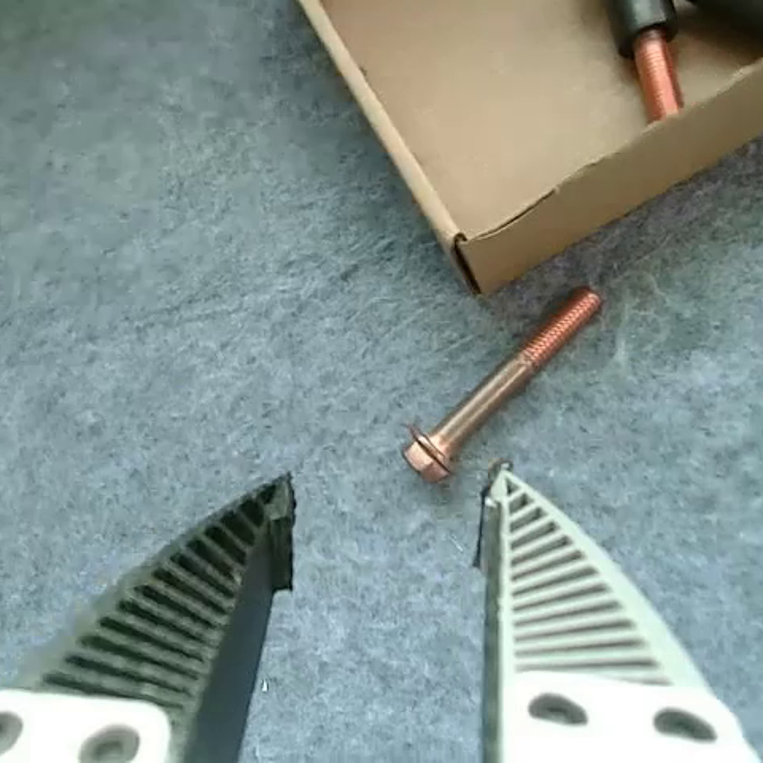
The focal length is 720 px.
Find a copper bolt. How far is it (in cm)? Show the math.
Position in the image: (503, 383)
Edges: (414, 470), (580, 288)
Apparent span = sqrt((580 - 414)**2 + (470 - 288)**2) = 246 px
True span ~ 7.5 cm
Distance = focal length * true span / apparent span = 720 * 7.5 / 246 = 22.0 cm
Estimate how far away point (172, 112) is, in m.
0.289
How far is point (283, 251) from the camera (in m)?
0.260
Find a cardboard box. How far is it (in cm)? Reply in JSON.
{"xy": [574, 191], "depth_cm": 18.5}
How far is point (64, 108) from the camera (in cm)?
31.0
